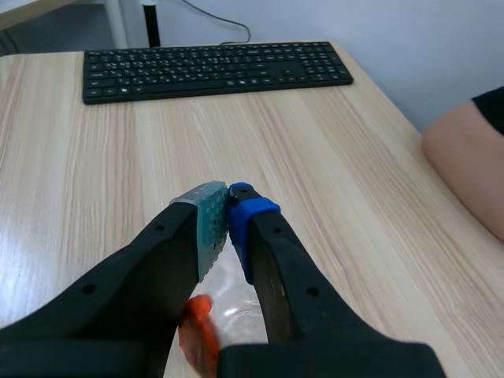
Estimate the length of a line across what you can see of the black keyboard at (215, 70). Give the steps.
Physical span ≈ 40.4 cm
Edge pixels: (82, 78), (342, 63)
Apparent span = √((342 - 82)² + (78 - 63)²) = 260 px
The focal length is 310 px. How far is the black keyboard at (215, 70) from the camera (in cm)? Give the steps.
Depth = focal length × physical span / apparent span = 310 × 40.4 / 260 = 48.2 cm
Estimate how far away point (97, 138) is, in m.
0.380
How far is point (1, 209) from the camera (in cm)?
30.6
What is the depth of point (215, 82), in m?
0.457
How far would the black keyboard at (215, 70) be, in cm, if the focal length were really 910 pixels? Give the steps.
Depth = focal length × physical span / apparent span = 910 × 40.4 / 260 = 141.4 cm
